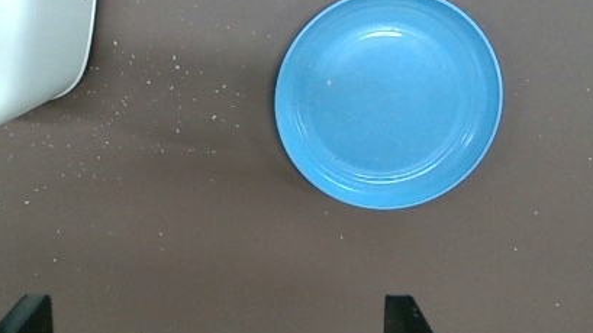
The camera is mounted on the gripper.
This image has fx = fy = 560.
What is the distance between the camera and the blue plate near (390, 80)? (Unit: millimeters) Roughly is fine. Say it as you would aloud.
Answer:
five hundred four millimetres
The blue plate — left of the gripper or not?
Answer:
nope
